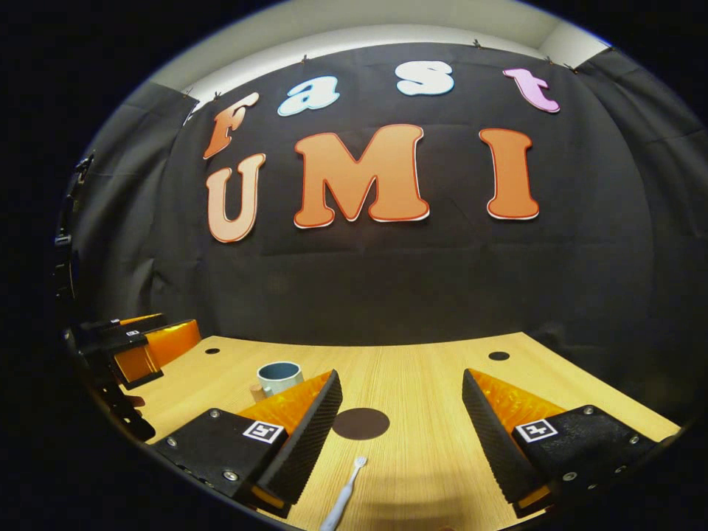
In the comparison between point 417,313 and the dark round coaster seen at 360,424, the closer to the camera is the dark round coaster seen at 360,424.
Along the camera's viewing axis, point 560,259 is 46.4 centimetres out.
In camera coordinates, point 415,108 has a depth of 51.9 centimetres.
